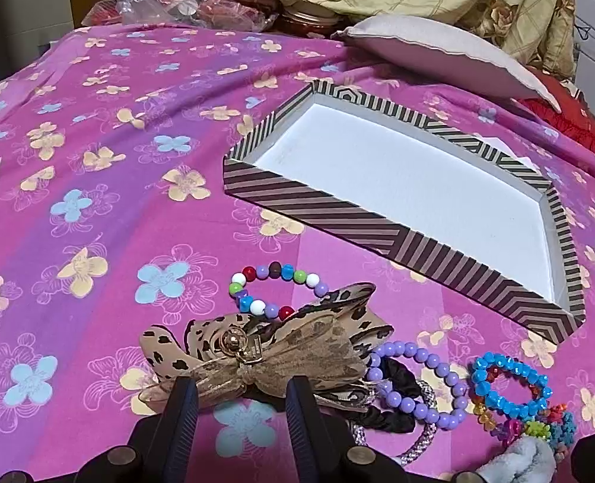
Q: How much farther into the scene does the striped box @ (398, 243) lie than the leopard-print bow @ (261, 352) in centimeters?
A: 10.2
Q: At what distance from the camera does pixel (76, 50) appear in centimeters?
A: 54.5
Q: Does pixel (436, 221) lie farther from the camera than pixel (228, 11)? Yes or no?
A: no
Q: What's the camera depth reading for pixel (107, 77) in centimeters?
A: 48.6
